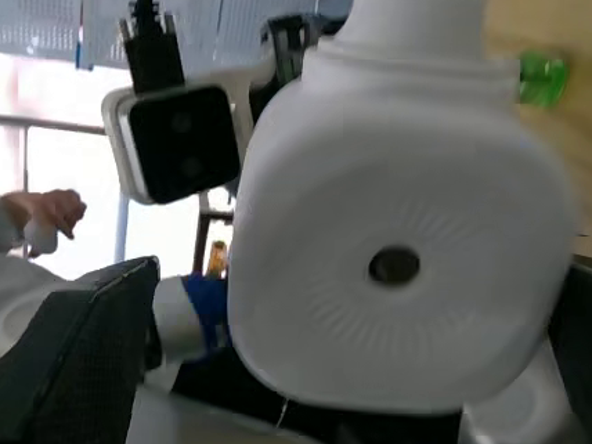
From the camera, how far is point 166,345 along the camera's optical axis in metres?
0.376

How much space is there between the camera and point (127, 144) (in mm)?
198

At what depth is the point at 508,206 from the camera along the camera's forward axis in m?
0.081

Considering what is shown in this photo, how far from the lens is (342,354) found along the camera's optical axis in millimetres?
96

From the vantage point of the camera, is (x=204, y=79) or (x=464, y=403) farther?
(x=204, y=79)

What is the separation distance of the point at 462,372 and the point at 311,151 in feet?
0.163

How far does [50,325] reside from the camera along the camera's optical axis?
0.239 ft

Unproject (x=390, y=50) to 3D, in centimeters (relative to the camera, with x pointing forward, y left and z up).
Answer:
(8.1, -1.4, 2.6)

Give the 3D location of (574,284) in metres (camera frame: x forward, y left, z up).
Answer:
(0.087, -0.045, -0.010)

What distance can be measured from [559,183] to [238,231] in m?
0.049

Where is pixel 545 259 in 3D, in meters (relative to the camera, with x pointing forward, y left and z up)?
(0.086, -0.040, -0.006)

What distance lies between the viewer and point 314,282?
0.090 metres

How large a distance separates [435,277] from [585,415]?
0.031m

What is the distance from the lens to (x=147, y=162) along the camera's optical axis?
0.652ft

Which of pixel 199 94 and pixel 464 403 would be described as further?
pixel 199 94

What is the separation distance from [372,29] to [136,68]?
136mm

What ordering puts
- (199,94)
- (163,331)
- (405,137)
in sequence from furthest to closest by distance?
(163,331) → (199,94) → (405,137)

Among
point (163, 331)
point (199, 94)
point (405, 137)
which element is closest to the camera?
point (405, 137)

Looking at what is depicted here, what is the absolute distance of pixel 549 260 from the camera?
0.283ft

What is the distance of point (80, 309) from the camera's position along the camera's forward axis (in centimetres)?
7.4

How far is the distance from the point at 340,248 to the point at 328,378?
0.027 meters

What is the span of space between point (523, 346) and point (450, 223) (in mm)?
28
